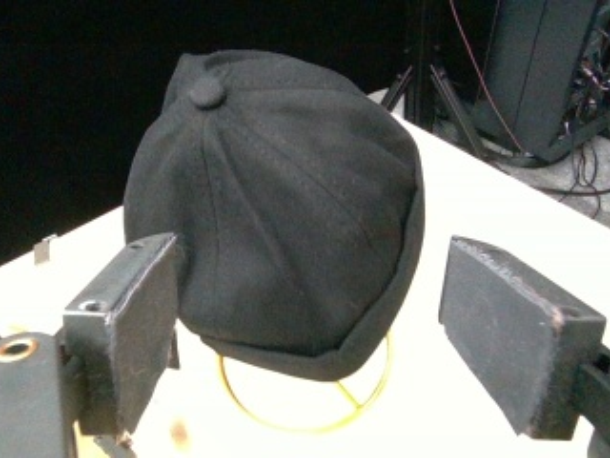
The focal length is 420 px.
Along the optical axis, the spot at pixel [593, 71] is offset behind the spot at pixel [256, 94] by one hundred twelve centimetres.
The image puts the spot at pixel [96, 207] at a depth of one hundred twenty-one centimetres.
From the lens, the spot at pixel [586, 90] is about one hundred thirty-three centimetres away.
